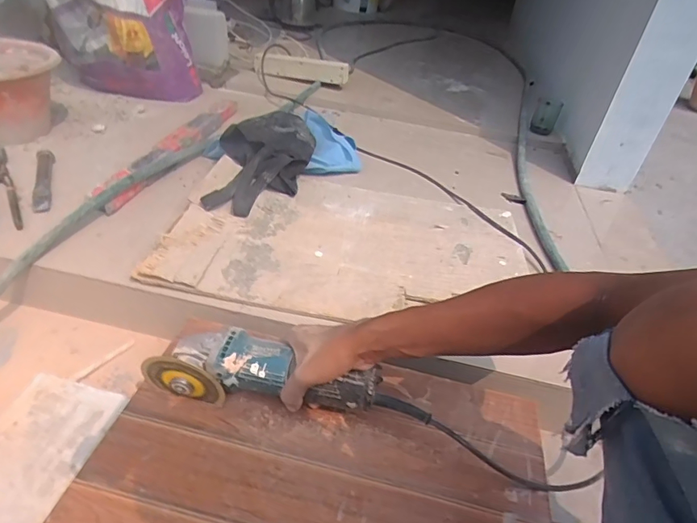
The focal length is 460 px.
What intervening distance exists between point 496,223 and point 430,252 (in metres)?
0.204

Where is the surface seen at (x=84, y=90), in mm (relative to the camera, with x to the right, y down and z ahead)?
(-727, -470, 1267)

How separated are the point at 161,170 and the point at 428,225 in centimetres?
54.3

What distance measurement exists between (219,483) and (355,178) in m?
0.678

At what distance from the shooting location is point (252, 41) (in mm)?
1917

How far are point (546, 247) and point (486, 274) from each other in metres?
0.186

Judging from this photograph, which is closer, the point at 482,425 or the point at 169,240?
the point at 482,425

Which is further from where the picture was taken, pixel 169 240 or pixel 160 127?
pixel 160 127

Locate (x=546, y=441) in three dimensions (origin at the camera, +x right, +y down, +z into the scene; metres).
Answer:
(0.289, 0.262, 0.671)

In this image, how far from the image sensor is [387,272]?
74.4 centimetres

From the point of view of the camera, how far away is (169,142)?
1.024 metres

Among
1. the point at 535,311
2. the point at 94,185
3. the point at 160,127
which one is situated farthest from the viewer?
the point at 160,127

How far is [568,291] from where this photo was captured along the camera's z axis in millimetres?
443

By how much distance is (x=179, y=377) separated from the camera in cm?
52.8

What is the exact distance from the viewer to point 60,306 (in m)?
0.734

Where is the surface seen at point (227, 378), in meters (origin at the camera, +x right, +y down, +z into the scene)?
(-0.141, 0.135, 0.535)

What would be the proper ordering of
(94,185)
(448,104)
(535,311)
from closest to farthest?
(535,311) → (94,185) → (448,104)

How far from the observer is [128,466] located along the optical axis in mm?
489

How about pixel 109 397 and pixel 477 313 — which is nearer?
pixel 477 313

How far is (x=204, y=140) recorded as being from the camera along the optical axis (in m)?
1.035

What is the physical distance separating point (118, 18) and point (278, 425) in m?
1.093

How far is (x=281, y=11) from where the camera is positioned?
6.858 ft

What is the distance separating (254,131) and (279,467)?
66.4cm
